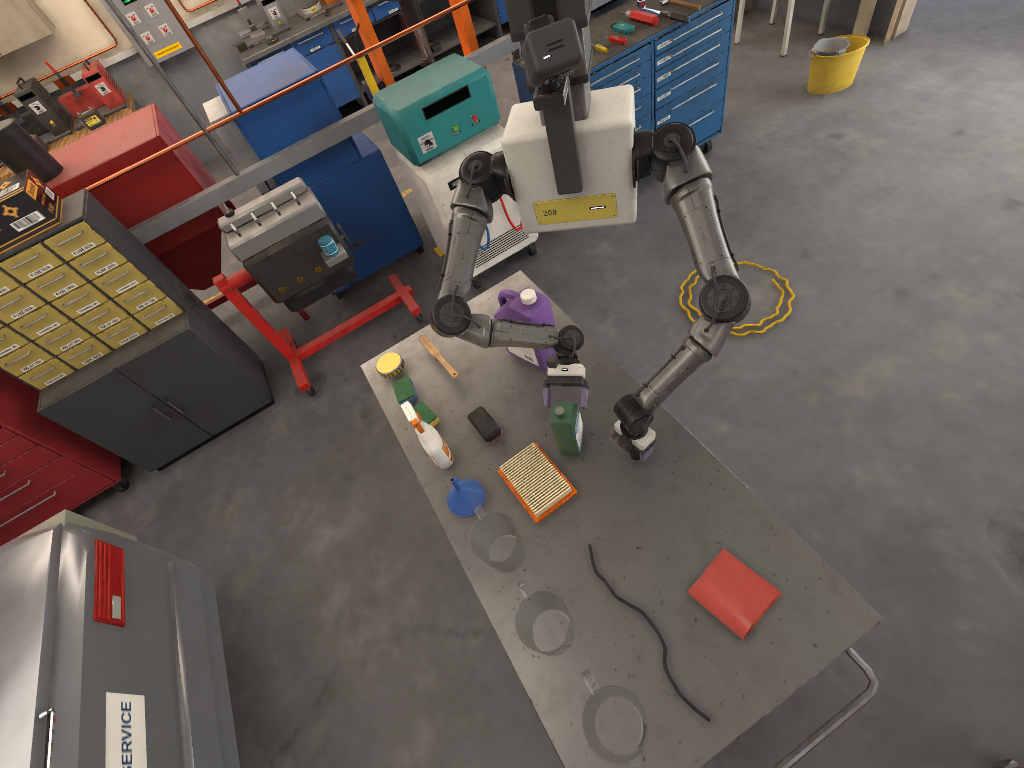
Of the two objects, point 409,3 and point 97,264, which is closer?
point 97,264

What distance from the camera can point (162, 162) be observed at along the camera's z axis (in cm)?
251.6

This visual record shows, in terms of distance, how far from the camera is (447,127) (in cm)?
256.0

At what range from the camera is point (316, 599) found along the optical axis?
7.420ft

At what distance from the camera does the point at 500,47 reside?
9.451 ft

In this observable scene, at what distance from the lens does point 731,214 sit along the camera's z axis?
3.093 metres

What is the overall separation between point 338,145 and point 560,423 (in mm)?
2498

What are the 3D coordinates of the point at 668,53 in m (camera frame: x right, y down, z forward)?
(0.893, -1.887, 2.786)

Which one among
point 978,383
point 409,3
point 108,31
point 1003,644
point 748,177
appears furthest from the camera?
point 108,31

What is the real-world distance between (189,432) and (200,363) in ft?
1.657

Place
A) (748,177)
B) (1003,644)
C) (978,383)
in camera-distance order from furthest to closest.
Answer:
(748,177)
(978,383)
(1003,644)

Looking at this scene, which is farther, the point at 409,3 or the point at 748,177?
the point at 748,177

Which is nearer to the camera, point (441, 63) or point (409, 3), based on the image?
point (441, 63)

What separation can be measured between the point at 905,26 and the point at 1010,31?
645 mm

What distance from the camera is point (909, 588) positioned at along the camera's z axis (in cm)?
175.4

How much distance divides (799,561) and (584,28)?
4.038 feet

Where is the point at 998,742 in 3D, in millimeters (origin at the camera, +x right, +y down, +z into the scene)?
(1476, 1088, 1481)

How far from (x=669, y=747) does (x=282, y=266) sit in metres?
2.590

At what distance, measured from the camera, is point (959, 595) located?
1.709m

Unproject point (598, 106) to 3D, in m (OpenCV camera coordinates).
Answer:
(0.198, -0.636, 1.119)

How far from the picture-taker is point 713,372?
2.460 m

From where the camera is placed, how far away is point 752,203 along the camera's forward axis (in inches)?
122.27

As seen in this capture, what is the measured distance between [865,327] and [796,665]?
2.010 meters
